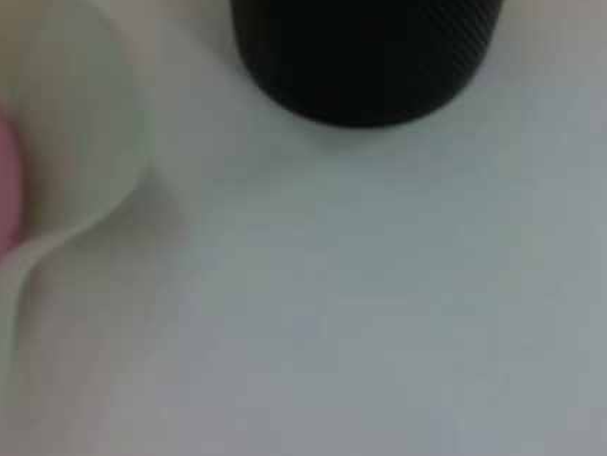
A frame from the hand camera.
**Question:** Say the depth of point 254,163. I need it in mm. Format: JSON
**Answer:** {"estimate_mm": 252}

**Question:** Check whether the distance from the camera to point 510,430 is below 420 mm. Format: JSON
**Answer:** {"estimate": true}

**Question:** Depth to point 323,412, please. I need it in mm. Format: JSON
**Answer:** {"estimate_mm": 223}

